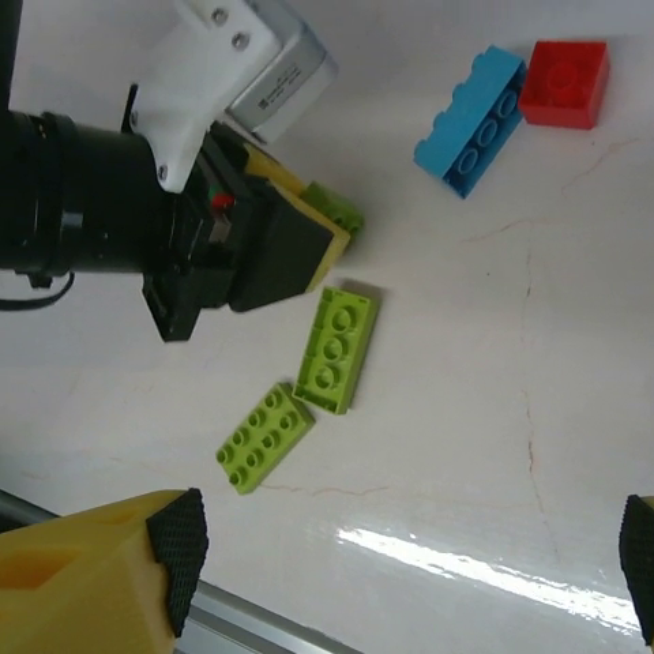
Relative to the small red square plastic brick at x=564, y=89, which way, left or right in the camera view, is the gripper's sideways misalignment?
Left
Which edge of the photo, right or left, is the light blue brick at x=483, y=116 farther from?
Left
